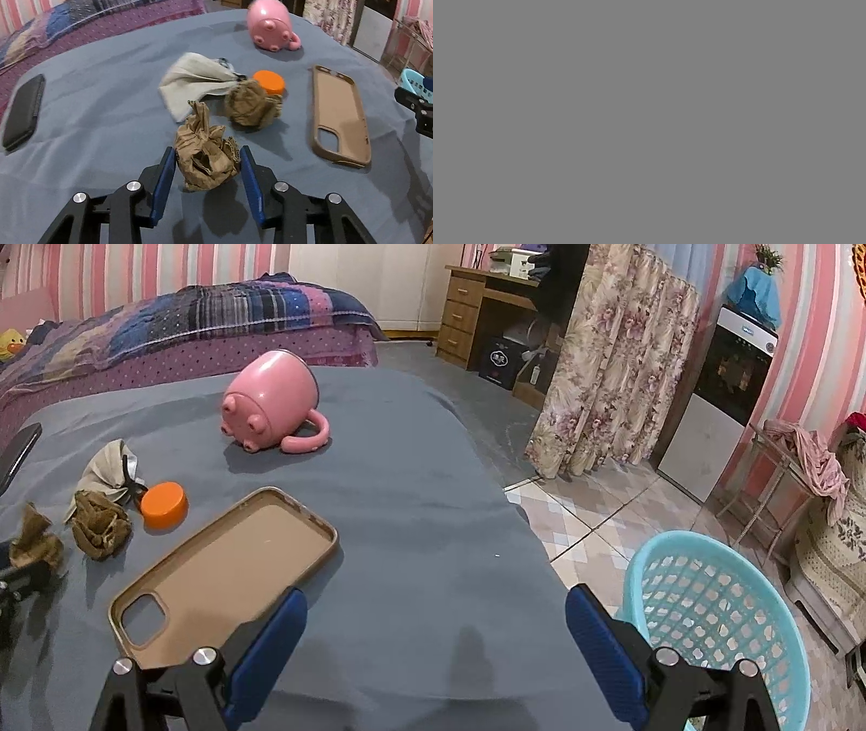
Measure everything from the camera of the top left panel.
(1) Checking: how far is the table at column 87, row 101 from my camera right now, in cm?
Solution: 20.5 cm.
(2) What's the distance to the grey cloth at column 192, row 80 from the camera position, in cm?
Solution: 20.0 cm.
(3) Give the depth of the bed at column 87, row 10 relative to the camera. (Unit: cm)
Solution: 76.0 cm.
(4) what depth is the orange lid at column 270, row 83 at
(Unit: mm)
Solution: 201 mm.
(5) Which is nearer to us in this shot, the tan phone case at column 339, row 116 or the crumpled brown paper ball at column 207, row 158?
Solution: The crumpled brown paper ball.
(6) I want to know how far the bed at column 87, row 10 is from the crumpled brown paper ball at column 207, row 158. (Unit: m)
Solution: 1.073 m.
